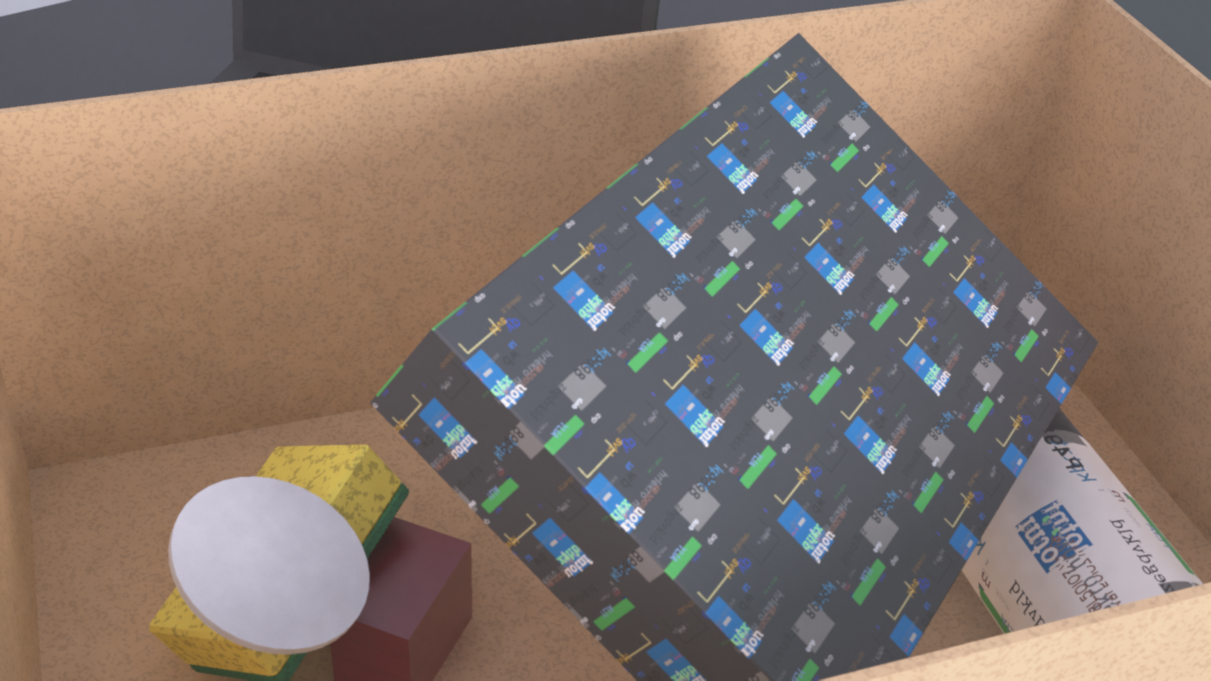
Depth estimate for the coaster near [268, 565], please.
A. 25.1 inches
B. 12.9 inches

A

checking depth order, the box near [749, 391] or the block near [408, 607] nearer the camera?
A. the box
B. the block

A

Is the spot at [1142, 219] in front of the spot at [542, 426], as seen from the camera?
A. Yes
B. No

B

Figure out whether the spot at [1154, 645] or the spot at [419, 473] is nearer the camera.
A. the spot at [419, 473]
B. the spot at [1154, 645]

B

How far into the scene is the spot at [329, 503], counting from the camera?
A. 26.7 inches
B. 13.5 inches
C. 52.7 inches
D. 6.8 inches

A

